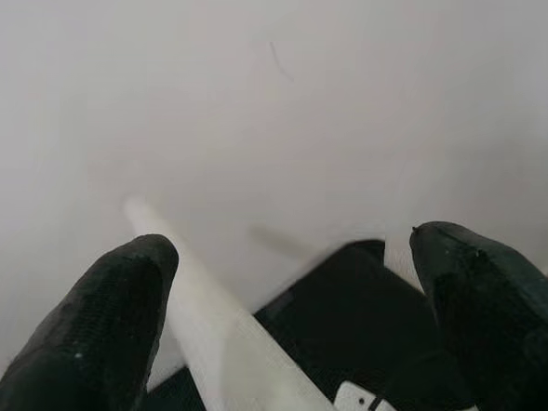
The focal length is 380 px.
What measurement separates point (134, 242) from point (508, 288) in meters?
0.079

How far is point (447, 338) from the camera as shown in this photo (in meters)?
0.084

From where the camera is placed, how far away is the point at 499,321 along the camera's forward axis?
0.218 ft

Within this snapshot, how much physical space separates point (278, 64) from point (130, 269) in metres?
0.350

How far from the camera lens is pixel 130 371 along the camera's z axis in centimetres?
6.7

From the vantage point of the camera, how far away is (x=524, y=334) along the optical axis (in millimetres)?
61

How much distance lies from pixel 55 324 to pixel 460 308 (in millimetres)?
76

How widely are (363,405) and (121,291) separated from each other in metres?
0.497

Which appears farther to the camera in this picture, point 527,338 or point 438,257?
point 438,257

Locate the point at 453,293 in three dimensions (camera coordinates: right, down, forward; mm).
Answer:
(38, 18, 79)

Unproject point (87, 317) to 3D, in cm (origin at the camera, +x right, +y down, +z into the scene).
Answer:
(-3.1, 1.9, 6.3)

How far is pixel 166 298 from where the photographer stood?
9.1cm

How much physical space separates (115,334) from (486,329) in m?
0.066

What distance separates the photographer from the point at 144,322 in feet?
0.241

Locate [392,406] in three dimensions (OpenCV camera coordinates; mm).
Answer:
(144, 246, 461)

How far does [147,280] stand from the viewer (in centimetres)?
7.7

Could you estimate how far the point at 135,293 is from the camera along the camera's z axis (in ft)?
0.233

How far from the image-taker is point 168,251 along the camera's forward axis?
0.094 meters
